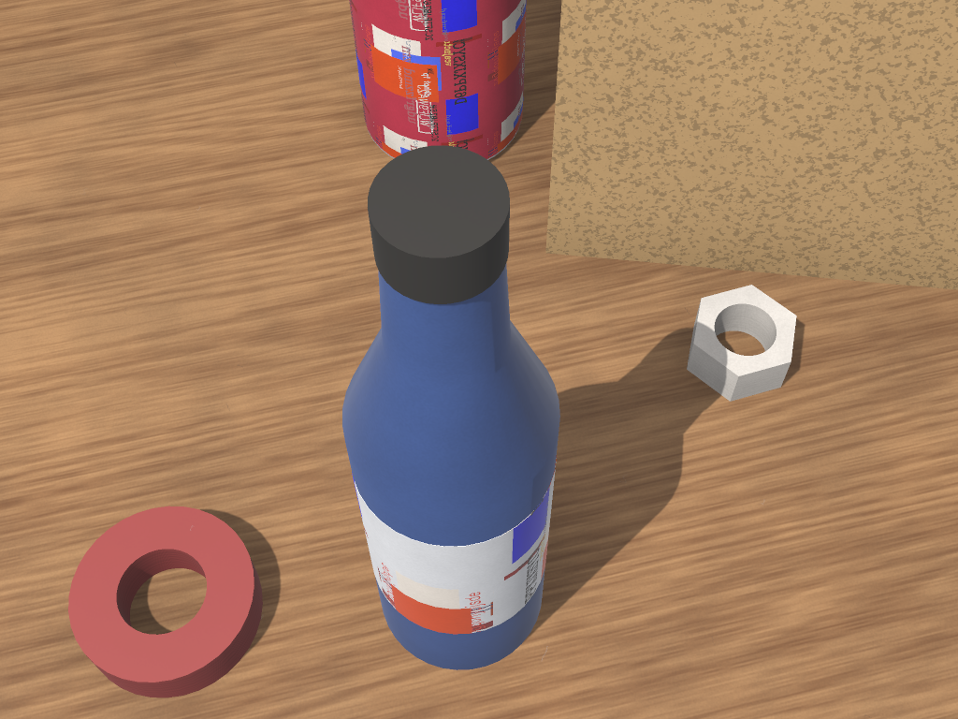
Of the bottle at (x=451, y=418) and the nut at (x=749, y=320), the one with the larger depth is the nut.
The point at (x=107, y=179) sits 559 mm from the camera.
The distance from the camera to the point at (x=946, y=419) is 491 mm.
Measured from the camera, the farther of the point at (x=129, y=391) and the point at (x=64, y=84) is the point at (x=64, y=84).
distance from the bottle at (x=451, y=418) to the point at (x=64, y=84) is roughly 375 mm
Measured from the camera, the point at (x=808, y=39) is 414 mm away.
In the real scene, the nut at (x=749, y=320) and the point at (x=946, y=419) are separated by 87 mm, point to point.
